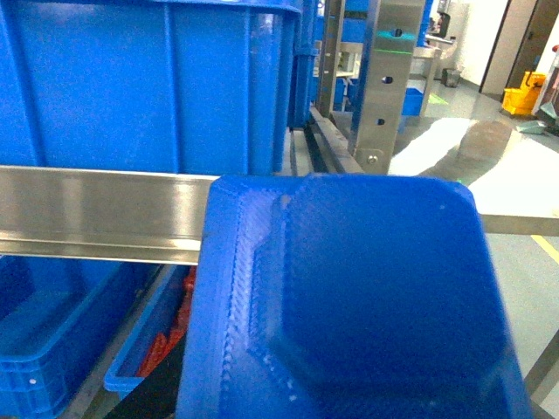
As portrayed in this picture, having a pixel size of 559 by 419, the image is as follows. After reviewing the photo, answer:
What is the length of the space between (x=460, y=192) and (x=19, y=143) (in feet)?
1.233

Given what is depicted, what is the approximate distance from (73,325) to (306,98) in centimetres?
68.3

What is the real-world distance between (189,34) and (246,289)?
0.902 feet

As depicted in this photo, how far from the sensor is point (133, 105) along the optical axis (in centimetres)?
30.3

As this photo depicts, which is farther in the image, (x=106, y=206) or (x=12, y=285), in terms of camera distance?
(x=12, y=285)

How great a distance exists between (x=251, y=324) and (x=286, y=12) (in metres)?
0.292

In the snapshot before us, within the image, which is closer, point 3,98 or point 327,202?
point 327,202

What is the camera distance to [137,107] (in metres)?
0.304

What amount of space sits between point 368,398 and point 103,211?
345 mm

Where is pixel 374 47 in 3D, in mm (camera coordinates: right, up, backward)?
(95, 188, -386)

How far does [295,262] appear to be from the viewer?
0.063 m

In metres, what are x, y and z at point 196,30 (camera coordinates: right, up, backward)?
(-0.072, 0.148, -0.277)

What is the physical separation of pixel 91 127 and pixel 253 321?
0.317 metres

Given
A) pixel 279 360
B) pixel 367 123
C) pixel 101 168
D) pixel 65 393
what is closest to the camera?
pixel 279 360

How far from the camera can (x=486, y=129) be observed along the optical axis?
1.049 m

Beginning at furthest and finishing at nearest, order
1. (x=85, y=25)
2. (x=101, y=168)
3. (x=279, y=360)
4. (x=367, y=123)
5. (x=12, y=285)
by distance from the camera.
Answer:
(x=12, y=285) → (x=367, y=123) → (x=101, y=168) → (x=85, y=25) → (x=279, y=360)

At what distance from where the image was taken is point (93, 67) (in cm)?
28.9

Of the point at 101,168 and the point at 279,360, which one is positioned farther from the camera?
the point at 101,168

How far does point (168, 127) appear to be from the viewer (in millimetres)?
311

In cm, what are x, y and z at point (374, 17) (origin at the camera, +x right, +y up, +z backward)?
(9.2, 21.5, -37.5)

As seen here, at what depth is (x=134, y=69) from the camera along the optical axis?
289mm

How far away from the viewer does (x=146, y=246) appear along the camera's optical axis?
1.183 feet

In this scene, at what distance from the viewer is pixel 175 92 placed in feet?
0.977
